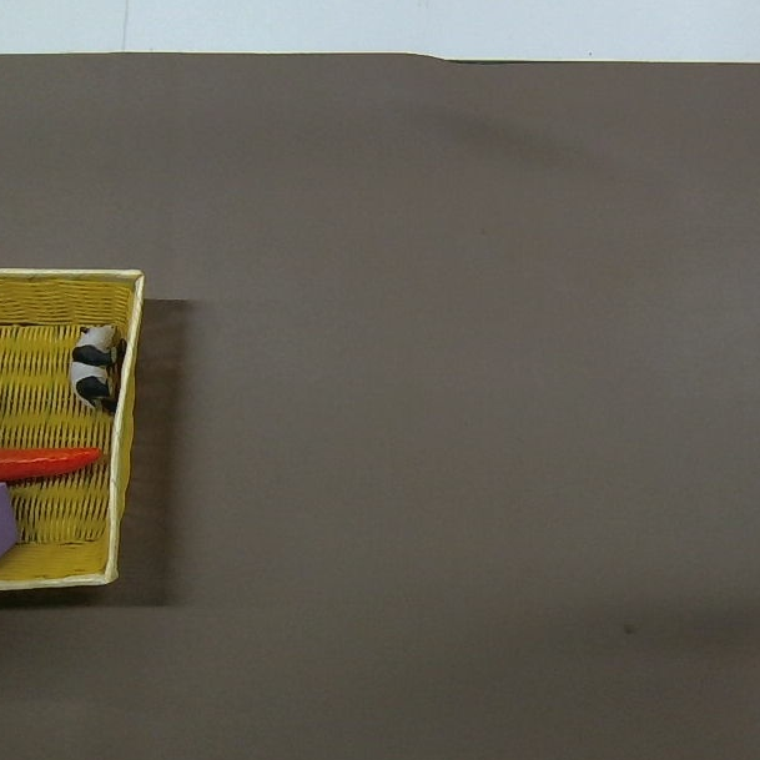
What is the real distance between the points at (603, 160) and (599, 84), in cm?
8.6
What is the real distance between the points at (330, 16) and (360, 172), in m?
0.182
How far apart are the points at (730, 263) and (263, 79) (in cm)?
53.8
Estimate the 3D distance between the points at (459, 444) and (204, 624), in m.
0.309
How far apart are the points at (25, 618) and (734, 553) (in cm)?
70.0
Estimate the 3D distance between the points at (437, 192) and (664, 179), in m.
0.243
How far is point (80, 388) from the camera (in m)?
0.839
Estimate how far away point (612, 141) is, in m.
0.916
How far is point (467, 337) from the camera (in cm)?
89.2
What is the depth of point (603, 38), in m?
0.941
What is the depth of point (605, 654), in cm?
84.9
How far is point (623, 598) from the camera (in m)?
0.855
